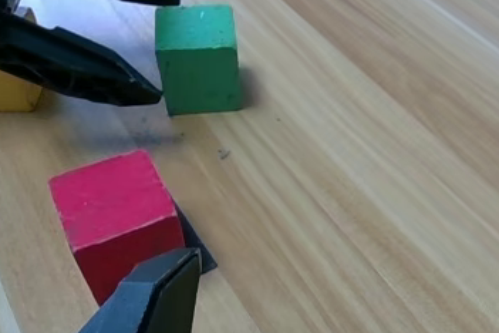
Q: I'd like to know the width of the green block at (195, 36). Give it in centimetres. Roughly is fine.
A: Approximately 4 centimetres
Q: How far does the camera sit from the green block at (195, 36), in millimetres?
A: Approximately 279 millimetres
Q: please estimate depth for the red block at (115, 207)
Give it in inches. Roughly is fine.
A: Approximately 8 inches
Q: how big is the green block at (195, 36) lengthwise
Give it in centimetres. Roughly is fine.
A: Approximately 5 centimetres
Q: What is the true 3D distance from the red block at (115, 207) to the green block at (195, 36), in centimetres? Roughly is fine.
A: Approximately 11 centimetres
